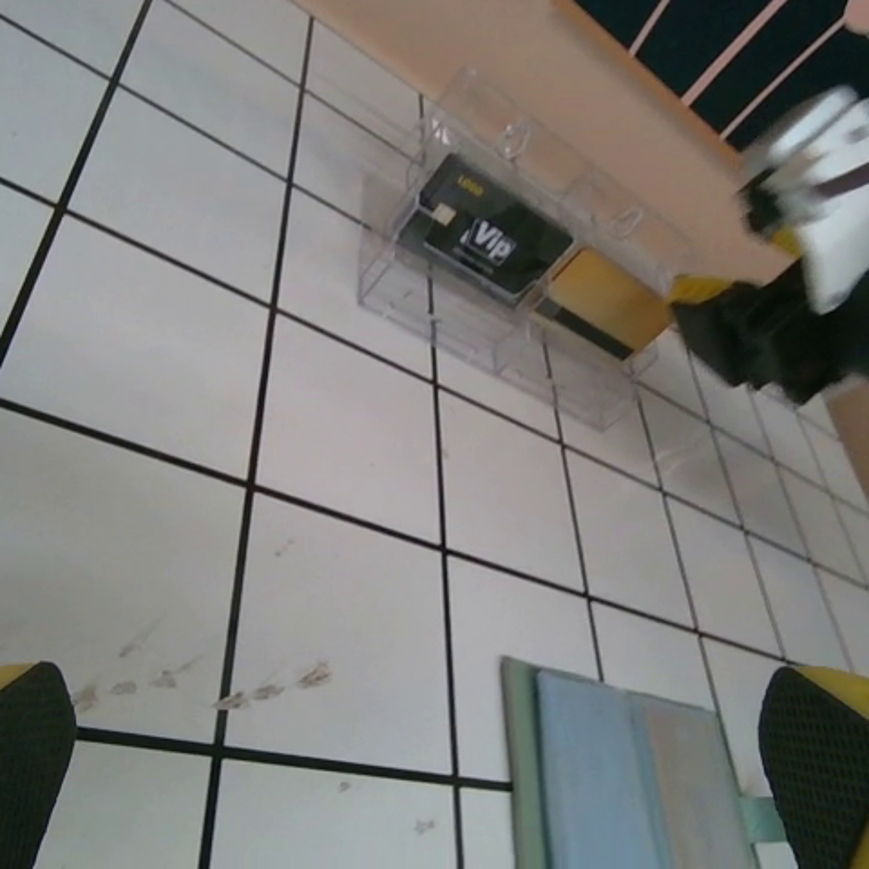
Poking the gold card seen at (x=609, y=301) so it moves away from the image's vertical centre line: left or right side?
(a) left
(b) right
(a) left

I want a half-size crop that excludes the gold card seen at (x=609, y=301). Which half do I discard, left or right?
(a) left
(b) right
(b) right

